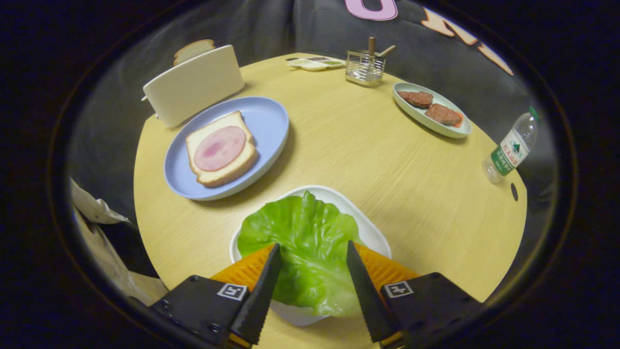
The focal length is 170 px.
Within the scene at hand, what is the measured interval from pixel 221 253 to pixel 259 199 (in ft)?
0.288

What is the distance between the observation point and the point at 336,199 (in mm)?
173

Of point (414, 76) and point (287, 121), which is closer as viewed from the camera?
point (287, 121)

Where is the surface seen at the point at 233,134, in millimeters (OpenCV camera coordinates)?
(-108, -66, 212)

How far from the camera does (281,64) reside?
475mm

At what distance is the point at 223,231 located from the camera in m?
0.163

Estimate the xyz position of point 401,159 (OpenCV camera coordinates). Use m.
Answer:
(0.132, -0.026, 0.214)

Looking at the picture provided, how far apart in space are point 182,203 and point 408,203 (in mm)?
306

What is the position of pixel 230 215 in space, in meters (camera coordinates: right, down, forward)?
(-0.095, 0.054, 0.175)

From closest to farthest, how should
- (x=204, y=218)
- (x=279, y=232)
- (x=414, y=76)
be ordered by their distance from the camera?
(x=279, y=232) → (x=204, y=218) → (x=414, y=76)

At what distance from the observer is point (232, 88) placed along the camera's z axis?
30.8 centimetres

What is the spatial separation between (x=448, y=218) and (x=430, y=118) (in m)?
0.191

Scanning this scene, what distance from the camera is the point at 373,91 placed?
0.322 metres

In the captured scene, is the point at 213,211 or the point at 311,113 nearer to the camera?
the point at 213,211

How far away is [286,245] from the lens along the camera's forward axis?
135 millimetres

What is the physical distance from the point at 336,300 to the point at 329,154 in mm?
196

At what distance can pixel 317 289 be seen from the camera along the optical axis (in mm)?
106

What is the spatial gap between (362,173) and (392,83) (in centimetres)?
37.1

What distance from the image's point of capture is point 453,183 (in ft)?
0.599

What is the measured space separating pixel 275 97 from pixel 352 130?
19.0 centimetres

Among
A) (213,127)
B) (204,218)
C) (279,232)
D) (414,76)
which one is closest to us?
(279,232)

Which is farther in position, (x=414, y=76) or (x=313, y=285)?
(x=414, y=76)

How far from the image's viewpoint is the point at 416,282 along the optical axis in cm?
5.8
